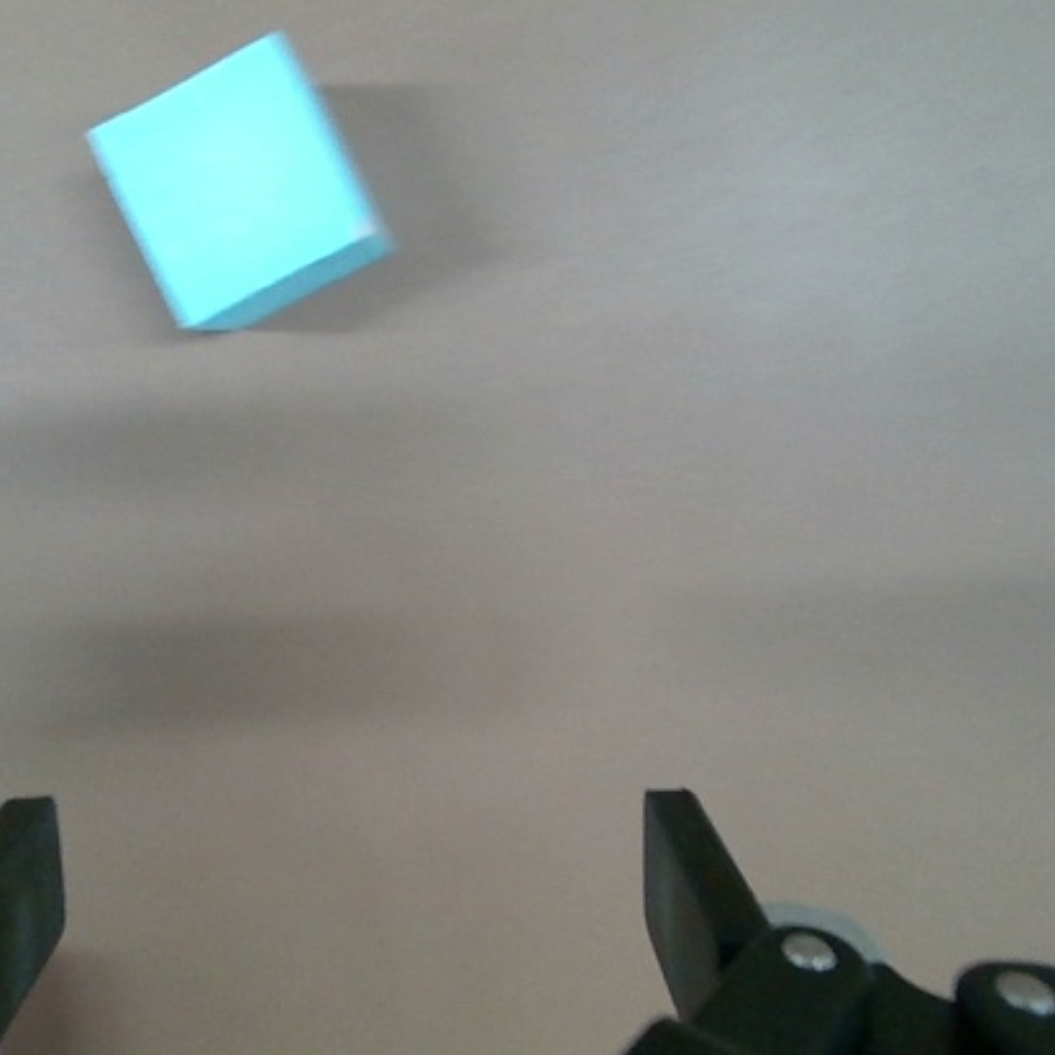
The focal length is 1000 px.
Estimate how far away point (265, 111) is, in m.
0.271
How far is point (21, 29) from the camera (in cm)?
33.2
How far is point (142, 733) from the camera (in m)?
0.358
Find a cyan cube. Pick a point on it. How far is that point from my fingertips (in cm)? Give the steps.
Where the fingertips would meet: pixel (355, 805), depth: about 16.4 cm
Cyan cube: pixel (239, 180), depth: about 27.4 cm
Ahead = object depth - fingertip depth = 27.4 - 16.4 = 11.0 cm
Right of the fingertips: about -3.9 cm
Down from the fingertips: about -13.3 cm
Total distance = sqrt(ahead^2 + right^2 + down^2) = sqrt(11.0^2 + (-3.9)^2 + (-13.3)^2) = 17.7 cm
